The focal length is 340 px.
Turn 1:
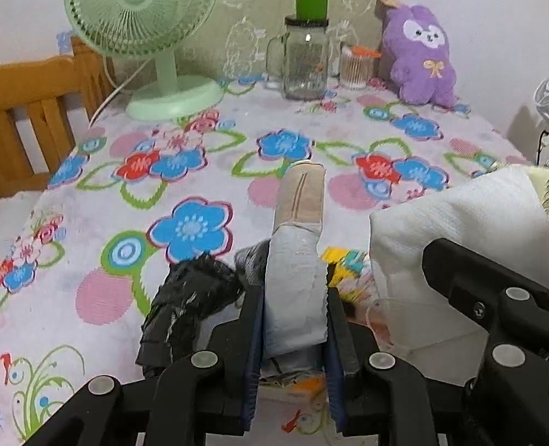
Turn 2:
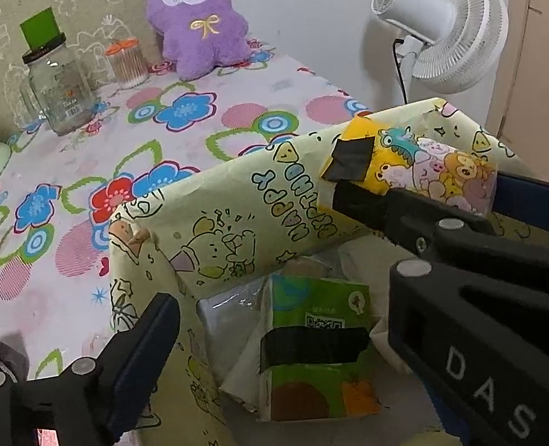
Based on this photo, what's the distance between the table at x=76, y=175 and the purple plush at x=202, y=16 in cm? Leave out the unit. 28.0
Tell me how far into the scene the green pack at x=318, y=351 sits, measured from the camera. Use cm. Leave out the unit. 14.6
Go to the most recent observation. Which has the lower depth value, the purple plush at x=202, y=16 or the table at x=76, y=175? table
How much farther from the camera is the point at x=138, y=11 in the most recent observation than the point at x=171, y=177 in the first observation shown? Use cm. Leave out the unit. 8.7
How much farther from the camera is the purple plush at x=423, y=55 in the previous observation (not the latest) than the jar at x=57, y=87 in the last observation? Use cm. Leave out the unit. 13.4
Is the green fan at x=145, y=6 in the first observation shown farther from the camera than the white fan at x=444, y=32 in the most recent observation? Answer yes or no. No
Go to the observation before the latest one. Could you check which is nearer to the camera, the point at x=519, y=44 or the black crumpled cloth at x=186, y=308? black crumpled cloth at x=186, y=308
